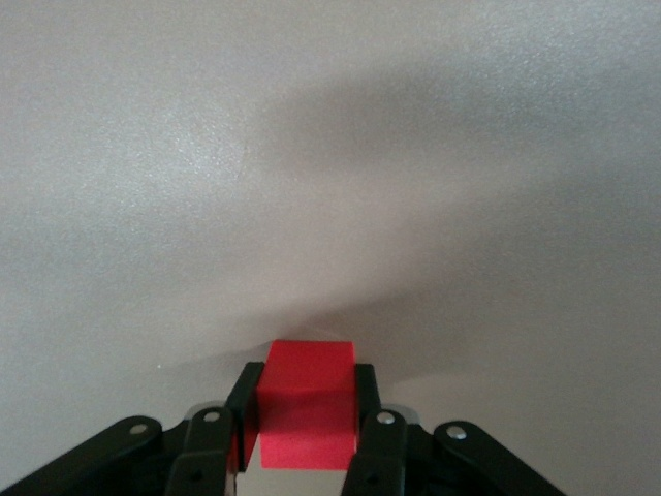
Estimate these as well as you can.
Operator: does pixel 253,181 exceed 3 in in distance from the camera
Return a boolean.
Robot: True
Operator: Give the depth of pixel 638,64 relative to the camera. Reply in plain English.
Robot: From where the picture was taken, pixel 638,64 is about 5.4 in away.
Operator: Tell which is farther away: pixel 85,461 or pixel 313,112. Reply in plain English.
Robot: Comparing pixel 313,112 and pixel 85,461, the more distant object is pixel 313,112.
